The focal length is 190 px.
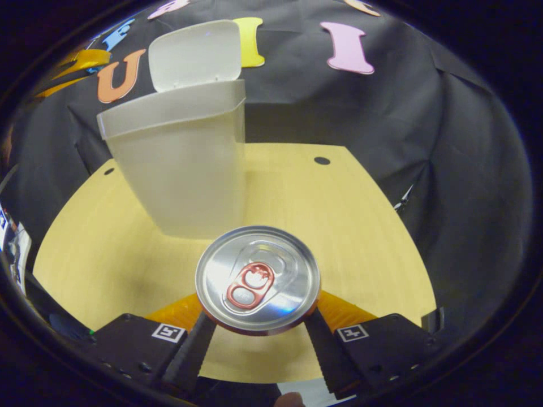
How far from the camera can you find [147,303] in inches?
8.05

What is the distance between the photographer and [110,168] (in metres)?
0.55

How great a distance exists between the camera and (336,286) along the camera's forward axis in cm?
25.5

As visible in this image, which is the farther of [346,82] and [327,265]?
[346,82]

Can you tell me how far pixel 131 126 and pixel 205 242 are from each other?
0.26 meters

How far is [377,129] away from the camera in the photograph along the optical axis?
0.55m

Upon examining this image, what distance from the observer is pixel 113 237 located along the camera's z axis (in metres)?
0.30

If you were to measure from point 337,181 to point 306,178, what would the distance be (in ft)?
0.29

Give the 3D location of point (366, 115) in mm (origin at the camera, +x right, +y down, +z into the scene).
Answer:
(353, -369, 520)

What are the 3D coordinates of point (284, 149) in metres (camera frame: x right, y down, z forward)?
(0.047, -0.220, 0.620)

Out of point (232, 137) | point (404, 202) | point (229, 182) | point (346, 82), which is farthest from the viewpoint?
point (404, 202)

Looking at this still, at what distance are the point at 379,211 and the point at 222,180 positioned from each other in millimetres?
372

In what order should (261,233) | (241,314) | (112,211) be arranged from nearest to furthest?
(241,314) → (261,233) → (112,211)

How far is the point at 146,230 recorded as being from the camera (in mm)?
326

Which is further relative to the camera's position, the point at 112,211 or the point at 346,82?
the point at 346,82

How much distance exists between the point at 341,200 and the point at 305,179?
0.394ft

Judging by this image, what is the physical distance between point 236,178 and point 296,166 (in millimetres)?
312

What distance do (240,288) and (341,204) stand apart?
0.37m

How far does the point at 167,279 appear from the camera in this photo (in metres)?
0.25

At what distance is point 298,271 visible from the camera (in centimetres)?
10.1

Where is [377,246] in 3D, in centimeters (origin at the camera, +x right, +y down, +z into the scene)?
(21.9, 9.8, 31.3)

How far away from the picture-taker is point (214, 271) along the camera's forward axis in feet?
0.32
